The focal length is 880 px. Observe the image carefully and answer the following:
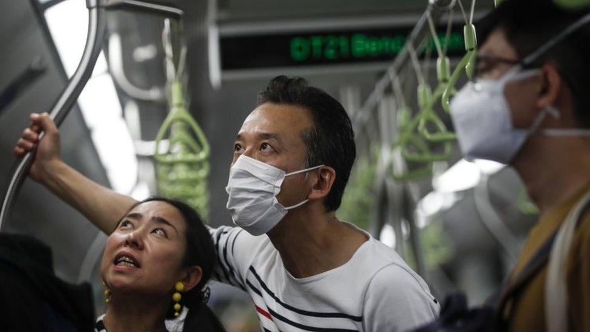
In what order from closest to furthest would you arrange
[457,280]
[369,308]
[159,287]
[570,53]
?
[570,53] < [369,308] < [159,287] < [457,280]

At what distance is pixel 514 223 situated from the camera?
11.3 meters

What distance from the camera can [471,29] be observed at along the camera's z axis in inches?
106

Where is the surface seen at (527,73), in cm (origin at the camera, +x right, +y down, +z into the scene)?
(45, -18, 170)

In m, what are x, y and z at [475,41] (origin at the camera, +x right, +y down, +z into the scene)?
(0.57, -0.39, 2.78)

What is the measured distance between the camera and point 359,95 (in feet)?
28.0

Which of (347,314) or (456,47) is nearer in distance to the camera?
(347,314)

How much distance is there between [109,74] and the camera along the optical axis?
6.90m

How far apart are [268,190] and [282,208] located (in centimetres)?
9

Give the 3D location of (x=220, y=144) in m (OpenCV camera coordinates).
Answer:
(-0.88, -0.26, 10.47)

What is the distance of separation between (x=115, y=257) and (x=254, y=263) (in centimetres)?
45

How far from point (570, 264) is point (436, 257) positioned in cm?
940

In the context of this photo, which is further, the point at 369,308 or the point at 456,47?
the point at 456,47

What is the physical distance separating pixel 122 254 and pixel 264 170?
61 centimetres

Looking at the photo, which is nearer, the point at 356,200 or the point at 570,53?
the point at 570,53

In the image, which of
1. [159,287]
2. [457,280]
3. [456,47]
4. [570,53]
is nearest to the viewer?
[570,53]

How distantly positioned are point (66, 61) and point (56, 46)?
269 mm

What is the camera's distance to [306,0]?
6.04 metres

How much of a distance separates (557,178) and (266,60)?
3610mm

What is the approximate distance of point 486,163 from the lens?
9.58 meters

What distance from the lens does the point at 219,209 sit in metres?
13.1

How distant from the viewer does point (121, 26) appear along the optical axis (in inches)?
243

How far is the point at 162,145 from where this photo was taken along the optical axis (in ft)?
28.9
